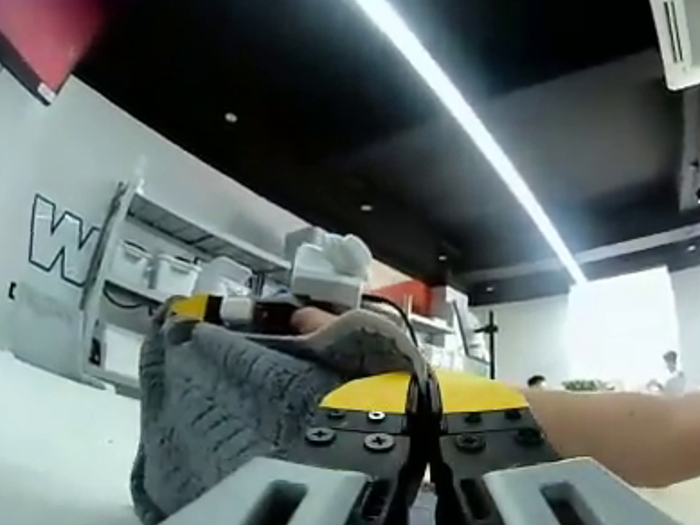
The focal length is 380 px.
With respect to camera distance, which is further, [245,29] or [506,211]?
[506,211]

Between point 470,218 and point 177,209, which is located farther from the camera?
point 470,218

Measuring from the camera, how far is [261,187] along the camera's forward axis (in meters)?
3.638

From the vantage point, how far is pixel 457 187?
3.717 meters

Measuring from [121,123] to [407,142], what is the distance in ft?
8.241

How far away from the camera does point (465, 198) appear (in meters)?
3.859

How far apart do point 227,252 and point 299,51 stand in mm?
1634

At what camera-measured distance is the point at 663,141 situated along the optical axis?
8.002 feet

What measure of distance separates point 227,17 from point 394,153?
1917mm

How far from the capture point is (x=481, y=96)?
2.619 m

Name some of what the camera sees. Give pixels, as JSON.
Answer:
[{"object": "grey knitted towel", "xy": [222, 401]}]

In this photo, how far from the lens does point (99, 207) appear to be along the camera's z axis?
2.365m

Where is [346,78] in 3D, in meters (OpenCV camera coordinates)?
(-0.062, -1.373, 2.627)

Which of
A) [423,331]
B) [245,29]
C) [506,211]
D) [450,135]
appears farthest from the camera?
[423,331]

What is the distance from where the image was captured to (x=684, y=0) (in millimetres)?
911

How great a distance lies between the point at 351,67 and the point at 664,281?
523.0 centimetres

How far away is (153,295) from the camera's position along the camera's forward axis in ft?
7.326

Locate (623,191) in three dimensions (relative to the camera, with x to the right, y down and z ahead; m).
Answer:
(2.934, -0.685, 3.284)
